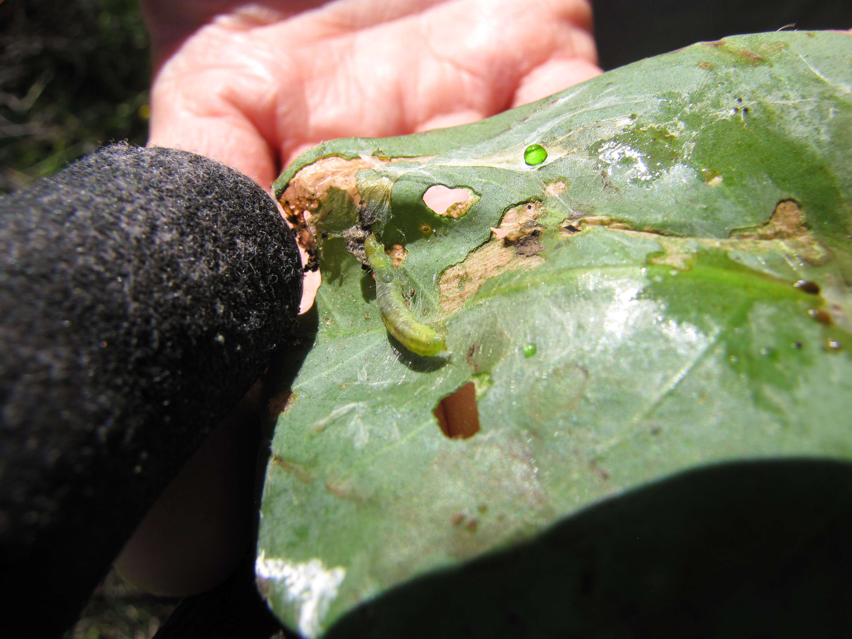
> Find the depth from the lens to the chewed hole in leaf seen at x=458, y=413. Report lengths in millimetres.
about 46 mm
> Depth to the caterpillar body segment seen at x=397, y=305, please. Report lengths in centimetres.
about 5.3 cm
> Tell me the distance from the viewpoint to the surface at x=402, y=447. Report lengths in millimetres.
about 46 mm
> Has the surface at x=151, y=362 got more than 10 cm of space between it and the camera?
no
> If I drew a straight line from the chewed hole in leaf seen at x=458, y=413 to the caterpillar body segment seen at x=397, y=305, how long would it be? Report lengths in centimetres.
about 1.2 cm
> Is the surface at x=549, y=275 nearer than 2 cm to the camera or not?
no
